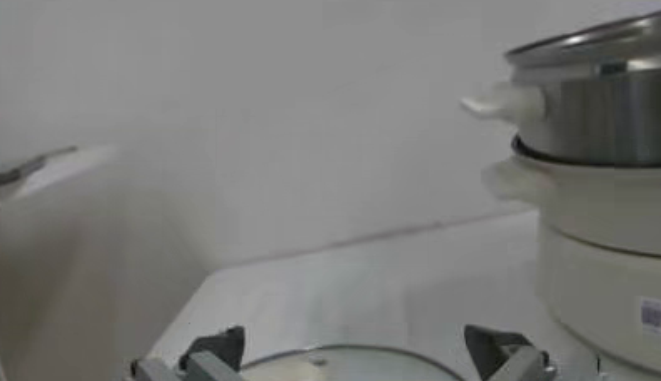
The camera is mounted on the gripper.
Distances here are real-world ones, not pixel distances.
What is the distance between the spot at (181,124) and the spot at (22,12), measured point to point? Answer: 25.0 centimeters
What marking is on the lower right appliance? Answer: A small rectangular label
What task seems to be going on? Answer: The gripper seems to be handling a glass pot lid near a cooker.
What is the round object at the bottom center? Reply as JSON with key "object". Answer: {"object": "glass lid"}
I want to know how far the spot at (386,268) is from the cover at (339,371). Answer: 21.5 centimeters
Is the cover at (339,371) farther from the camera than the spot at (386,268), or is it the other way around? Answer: the spot at (386,268)
